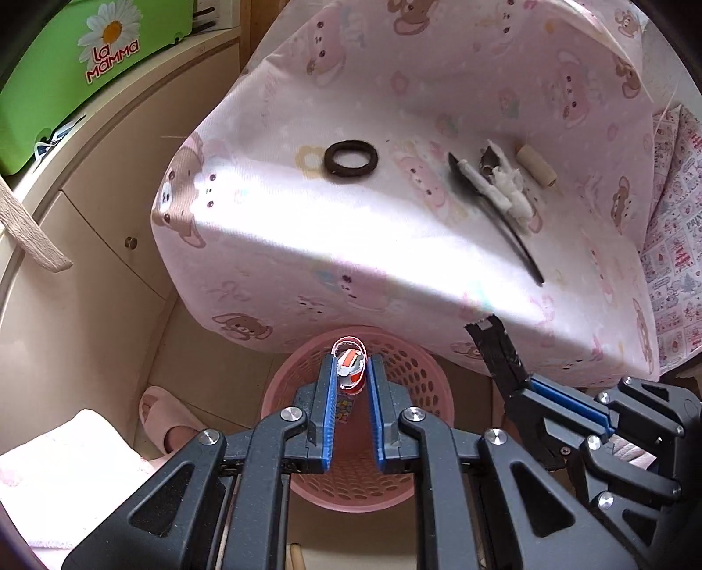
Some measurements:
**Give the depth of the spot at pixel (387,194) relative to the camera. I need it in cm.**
About 16.2 cm.

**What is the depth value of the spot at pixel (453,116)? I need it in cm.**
About 21.2 cm.

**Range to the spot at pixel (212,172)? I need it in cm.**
It's 14.7 cm away.

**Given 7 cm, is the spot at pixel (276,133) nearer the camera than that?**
No

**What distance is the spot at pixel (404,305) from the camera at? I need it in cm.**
The camera is 15.0 cm from the spot at pixel (404,305).

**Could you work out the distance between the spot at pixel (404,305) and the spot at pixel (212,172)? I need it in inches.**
The distance is about 5.8 in.

